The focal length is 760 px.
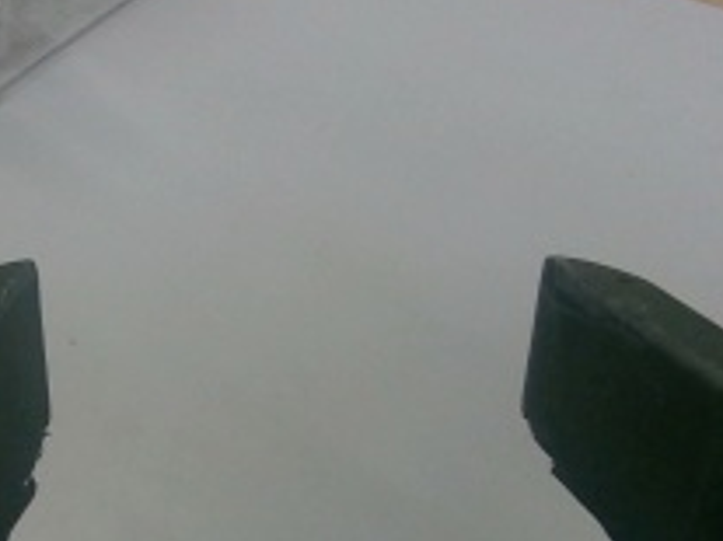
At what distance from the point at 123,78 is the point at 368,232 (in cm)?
12.3

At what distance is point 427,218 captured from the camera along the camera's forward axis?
265 millimetres

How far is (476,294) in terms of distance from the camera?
0.246 meters

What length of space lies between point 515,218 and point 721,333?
0.604 feet

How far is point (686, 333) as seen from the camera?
85mm

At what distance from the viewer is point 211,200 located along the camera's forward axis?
0.260 meters

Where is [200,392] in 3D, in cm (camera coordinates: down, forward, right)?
(3.5, 21.3, -4.6)

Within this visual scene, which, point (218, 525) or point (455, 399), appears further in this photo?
point (455, 399)

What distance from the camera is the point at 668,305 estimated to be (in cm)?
9.2

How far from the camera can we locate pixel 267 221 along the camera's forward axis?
0.257 metres

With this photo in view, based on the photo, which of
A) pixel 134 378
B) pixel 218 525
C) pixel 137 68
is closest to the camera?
pixel 218 525

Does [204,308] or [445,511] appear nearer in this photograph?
[445,511]

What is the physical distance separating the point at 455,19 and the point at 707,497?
0.957 ft

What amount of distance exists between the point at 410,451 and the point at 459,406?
0.021 meters

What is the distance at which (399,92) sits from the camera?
306 mm

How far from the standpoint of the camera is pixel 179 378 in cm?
21.5

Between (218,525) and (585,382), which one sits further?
(218,525)

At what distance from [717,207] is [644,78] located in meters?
0.069

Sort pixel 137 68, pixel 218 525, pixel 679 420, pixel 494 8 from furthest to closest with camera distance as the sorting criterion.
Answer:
pixel 494 8
pixel 137 68
pixel 218 525
pixel 679 420

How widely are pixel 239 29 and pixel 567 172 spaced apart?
0.146 m

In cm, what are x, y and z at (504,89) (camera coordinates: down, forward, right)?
(-7.0, 31.3, 5.4)

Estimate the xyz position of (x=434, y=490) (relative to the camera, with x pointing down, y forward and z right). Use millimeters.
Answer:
(58, 203, 19)

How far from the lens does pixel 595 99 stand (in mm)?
313
